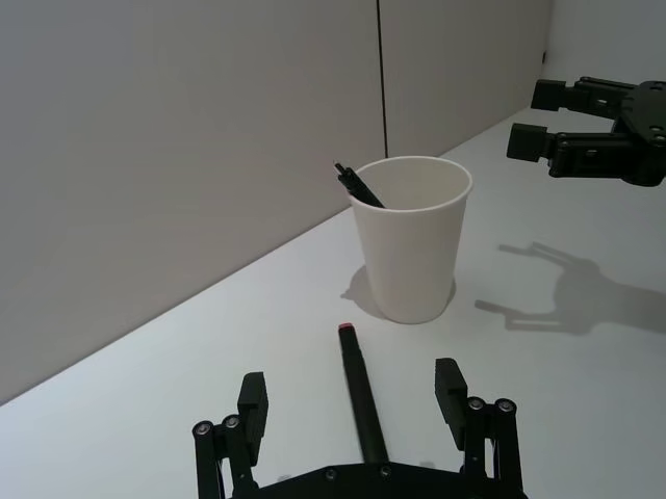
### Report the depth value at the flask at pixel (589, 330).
I'd need a view that shows the flask, and this one doesn't.

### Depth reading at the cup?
roughly 10.5 inches

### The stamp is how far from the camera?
I don't see the stamp anywhere in the frame.

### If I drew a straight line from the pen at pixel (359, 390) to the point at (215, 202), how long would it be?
roughly 8.2 inches

